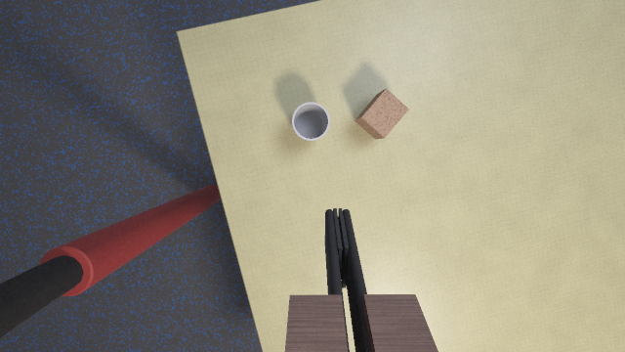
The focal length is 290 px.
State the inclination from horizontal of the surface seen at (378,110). 0°
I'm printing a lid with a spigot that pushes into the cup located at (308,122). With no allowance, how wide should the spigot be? 0.054 m
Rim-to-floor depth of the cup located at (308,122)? 0.055 m
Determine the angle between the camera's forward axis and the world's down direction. 6°
